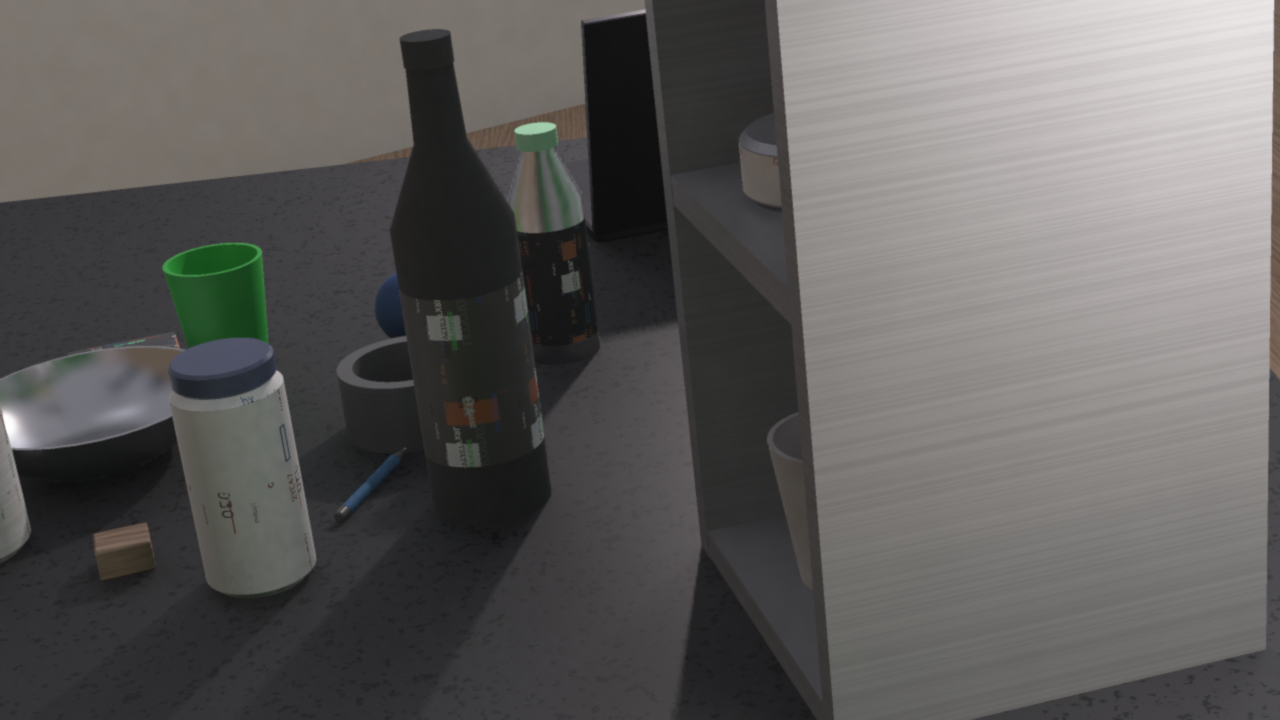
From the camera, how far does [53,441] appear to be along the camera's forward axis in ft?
4.757

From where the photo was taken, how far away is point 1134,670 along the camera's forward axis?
1020mm

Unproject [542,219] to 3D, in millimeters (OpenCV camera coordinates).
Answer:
(-70, -101, 1456)

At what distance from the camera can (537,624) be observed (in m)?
1.139

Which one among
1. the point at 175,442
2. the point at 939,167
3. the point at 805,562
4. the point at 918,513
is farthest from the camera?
the point at 175,442

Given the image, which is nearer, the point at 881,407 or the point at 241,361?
the point at 881,407

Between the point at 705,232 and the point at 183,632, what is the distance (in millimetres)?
391

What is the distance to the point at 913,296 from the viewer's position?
917 mm

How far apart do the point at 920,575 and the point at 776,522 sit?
8.85 inches

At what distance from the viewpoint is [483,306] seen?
1.212 m

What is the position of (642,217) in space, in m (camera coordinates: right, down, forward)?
(0.002, -0.122, 1.747)

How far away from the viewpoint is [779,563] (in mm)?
1139

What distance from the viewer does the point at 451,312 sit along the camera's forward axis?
3.968 feet

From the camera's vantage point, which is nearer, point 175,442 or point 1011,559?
point 1011,559

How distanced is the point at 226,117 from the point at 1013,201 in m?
3.501

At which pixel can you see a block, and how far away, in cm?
(123, 551), 124.3 cm

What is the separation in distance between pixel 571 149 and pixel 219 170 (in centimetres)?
237.6

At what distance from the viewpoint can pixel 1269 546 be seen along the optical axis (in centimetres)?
113.4

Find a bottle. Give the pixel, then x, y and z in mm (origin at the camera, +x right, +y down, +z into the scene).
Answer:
(464, 309), at (-104, -30, 1209)
